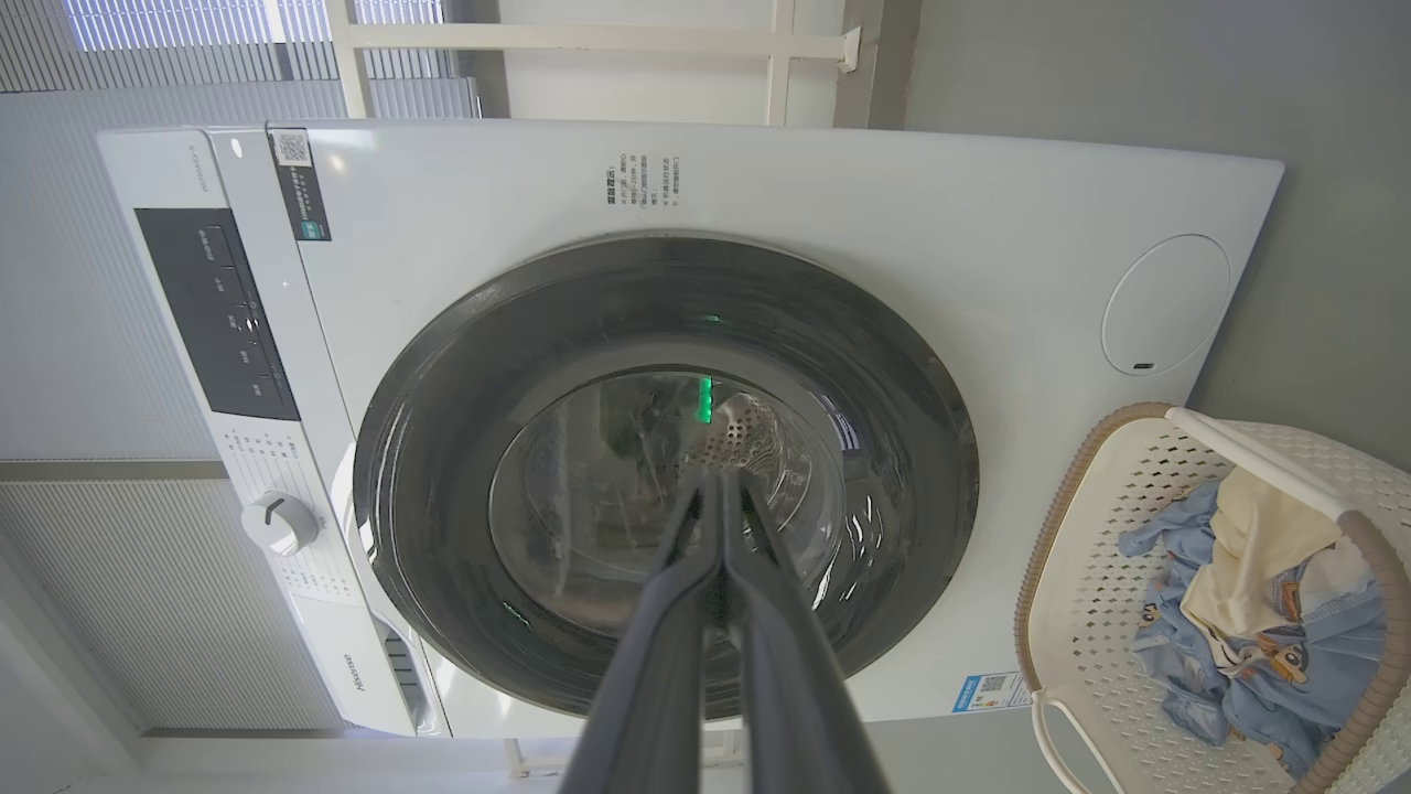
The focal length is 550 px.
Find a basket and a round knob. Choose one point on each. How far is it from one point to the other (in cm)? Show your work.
Basket: at (1159, 448), depth ≈ 38.1 cm
Round knob: at (277, 519), depth ≈ 41.6 cm
Difference across the image ≈ 65.6 cm
Depth difference = 41.6 - 38.1 = 3.5 cm
Total distance = √(difference across the image² + depth difference²) = √(65.6² + 3.5²) = 65.7 cm
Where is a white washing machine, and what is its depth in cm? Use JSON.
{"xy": [512, 315], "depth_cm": 32.2}
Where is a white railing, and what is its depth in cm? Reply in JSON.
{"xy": [781, 45], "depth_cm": 96.1}
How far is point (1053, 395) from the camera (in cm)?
40.6
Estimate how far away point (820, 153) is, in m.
0.316
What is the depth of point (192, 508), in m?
1.456
